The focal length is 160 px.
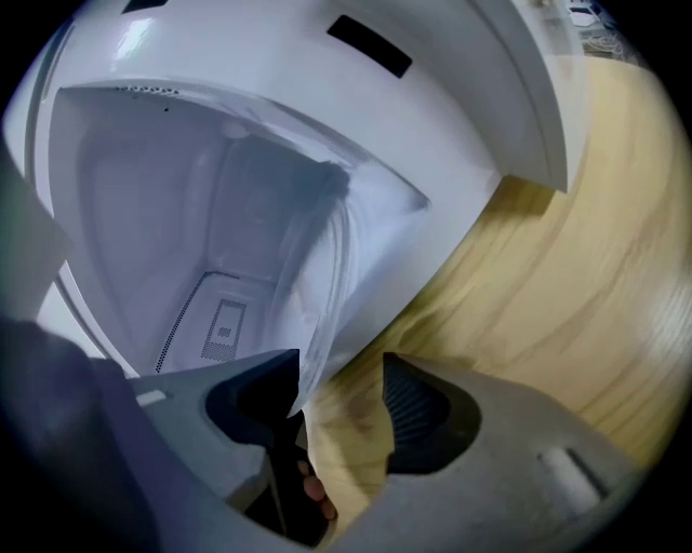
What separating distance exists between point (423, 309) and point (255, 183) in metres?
0.307

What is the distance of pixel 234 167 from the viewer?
213 mm

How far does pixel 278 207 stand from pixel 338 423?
340 mm

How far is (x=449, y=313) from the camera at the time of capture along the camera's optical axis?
89 millimetres

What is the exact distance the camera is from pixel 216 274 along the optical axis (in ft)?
1.017

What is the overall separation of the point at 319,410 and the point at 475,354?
0.195 m

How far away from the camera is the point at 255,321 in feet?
0.987

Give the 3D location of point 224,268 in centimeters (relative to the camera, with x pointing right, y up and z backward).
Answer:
(-27.1, 1.4, -32.2)

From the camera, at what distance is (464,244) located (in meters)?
0.089

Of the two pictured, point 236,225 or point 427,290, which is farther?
point 236,225

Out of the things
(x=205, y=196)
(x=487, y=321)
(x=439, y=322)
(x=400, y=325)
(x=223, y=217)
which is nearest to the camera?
(x=487, y=321)

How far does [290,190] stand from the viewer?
0.264 m

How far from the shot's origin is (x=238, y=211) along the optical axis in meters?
0.264

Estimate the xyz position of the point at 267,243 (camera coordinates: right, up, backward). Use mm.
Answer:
(-161, 66, -323)

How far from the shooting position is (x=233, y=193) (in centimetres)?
24.0

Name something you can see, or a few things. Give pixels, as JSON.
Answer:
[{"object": "turntable plate", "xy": [323, 269]}]

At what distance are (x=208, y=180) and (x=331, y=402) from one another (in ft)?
1.212

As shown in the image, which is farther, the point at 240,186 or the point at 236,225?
the point at 236,225
